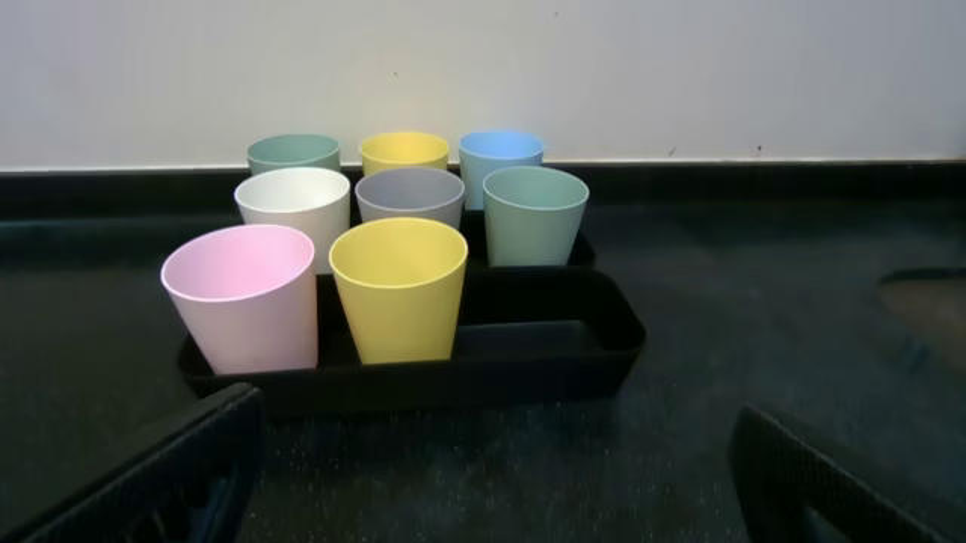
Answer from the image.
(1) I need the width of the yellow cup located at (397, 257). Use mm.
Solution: Somewhere near 63mm.
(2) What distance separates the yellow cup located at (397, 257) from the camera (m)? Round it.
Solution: Approximately 0.30m.
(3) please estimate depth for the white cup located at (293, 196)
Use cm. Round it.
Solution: About 36cm.
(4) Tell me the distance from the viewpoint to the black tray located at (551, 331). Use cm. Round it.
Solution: Maybe 35cm.
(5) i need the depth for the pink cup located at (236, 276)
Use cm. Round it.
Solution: 28cm.
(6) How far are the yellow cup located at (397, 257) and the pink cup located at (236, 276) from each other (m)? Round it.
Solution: Straight line: 0.09m.
